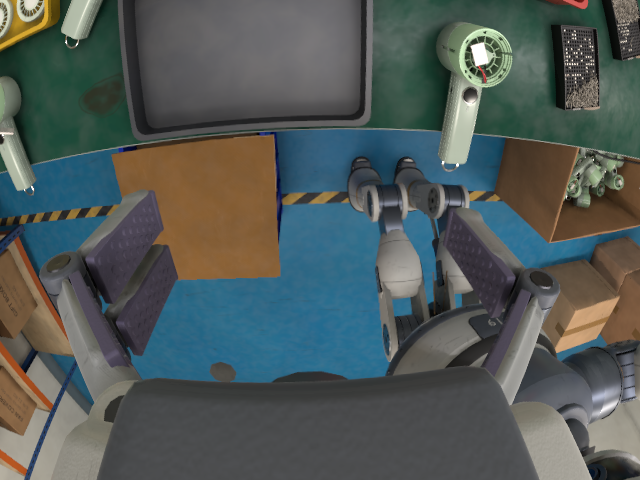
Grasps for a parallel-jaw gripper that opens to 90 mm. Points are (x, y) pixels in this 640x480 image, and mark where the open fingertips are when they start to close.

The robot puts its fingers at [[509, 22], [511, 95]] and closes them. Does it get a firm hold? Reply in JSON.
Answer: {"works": false, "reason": "misses"}

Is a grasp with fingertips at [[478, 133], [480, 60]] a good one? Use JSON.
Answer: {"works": false, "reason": "finger_hits_object"}

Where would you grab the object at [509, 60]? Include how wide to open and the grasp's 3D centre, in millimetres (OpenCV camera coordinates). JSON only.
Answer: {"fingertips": [[471, 15], [471, 94]], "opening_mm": 87, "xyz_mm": [158, -192, 277]}

